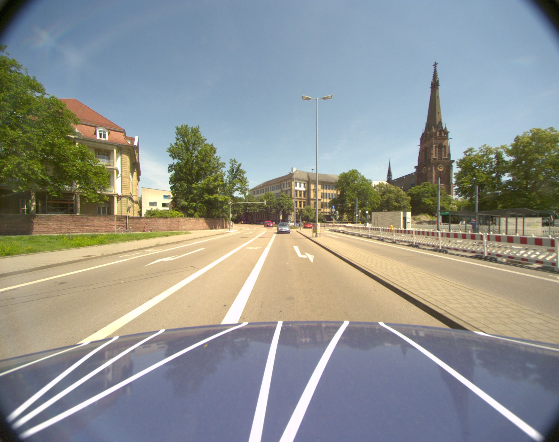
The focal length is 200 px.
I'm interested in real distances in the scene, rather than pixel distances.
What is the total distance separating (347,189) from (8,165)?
7144 centimetres

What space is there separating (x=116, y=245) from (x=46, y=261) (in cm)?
539

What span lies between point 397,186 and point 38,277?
281 feet

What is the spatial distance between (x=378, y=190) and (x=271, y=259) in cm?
7384

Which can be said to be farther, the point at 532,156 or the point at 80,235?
the point at 532,156

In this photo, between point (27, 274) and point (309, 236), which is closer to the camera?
point (27, 274)

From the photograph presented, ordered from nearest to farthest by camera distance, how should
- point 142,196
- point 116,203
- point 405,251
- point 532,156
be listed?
point 405,251 → point 116,203 → point 532,156 → point 142,196

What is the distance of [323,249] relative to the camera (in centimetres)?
1097

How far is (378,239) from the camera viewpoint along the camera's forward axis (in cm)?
1707

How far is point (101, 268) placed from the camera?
7782mm

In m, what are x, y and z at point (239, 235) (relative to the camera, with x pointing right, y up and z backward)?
(-4.92, -1.55, -23.64)

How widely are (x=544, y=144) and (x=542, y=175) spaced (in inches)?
241

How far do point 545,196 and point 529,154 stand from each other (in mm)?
9220

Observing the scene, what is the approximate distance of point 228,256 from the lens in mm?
9819

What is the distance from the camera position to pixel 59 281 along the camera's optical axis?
607 centimetres

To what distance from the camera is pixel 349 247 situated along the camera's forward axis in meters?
10.9

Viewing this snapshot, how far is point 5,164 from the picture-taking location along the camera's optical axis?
766 inches

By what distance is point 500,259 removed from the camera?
7.79m

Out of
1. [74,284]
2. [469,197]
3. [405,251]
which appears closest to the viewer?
[74,284]

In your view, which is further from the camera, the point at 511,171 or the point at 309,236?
the point at 511,171

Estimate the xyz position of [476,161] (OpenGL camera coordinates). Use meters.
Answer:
(47.25, 14.79, -47.36)

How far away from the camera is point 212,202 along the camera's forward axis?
38.5 m

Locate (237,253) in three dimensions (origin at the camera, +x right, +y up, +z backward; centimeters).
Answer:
(-237, -165, -1083)
